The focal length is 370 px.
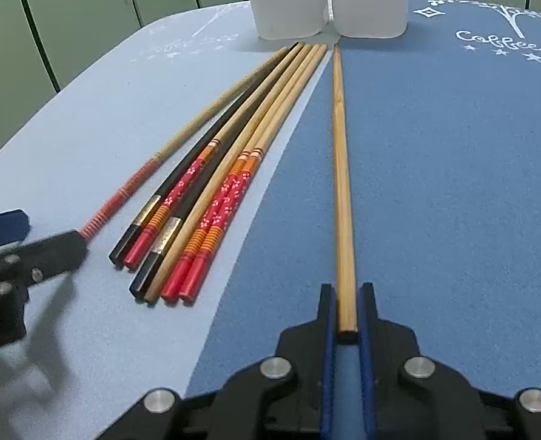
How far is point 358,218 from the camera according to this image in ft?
0.499

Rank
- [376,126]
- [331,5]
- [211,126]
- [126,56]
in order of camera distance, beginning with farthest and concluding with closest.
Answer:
[126,56], [331,5], [211,126], [376,126]

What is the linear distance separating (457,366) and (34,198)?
10.51 inches

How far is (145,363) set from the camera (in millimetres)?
127

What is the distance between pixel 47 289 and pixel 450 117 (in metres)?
0.238

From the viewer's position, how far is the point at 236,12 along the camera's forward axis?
410 millimetres

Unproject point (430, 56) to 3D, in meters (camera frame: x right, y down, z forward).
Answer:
(0.117, -0.125, 0.244)

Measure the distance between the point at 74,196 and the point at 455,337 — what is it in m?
0.220

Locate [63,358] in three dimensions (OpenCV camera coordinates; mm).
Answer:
(-92, 59, 135)

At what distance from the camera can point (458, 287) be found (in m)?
0.119

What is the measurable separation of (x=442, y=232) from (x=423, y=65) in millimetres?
158

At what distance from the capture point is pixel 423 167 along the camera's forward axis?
165 mm

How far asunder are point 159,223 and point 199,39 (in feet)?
0.912

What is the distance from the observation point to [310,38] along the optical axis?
12.02 inches

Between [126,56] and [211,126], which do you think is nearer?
[211,126]

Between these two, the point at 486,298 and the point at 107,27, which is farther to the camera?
the point at 107,27

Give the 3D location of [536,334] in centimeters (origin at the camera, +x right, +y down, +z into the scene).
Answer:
(8.8, 4.1, 9.9)

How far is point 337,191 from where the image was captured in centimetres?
16.1

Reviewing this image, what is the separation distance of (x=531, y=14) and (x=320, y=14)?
0.250m

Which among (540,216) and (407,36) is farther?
(407,36)

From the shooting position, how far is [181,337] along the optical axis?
0.434 ft

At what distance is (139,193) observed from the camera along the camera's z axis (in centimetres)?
19.8

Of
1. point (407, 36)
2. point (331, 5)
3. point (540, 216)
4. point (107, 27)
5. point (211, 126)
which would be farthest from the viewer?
point (107, 27)
